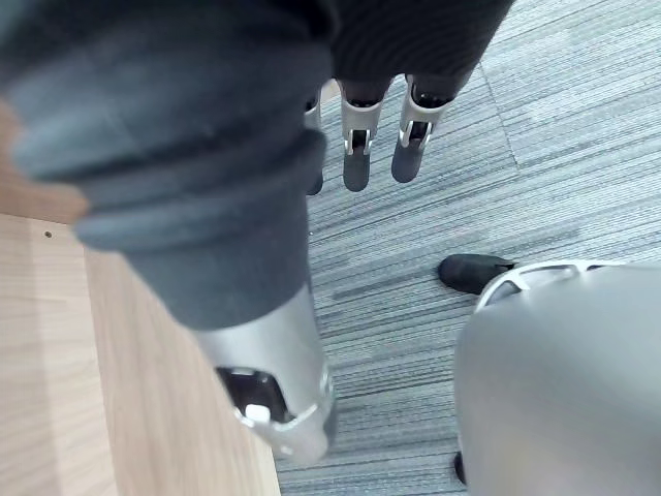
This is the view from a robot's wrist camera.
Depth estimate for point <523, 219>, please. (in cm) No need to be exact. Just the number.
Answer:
53
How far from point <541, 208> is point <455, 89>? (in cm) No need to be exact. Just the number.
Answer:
54
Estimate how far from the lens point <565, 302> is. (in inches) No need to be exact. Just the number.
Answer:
6
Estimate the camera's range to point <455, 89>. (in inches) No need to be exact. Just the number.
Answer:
4
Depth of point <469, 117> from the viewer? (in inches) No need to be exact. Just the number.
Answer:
22
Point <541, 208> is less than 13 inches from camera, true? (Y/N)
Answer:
N
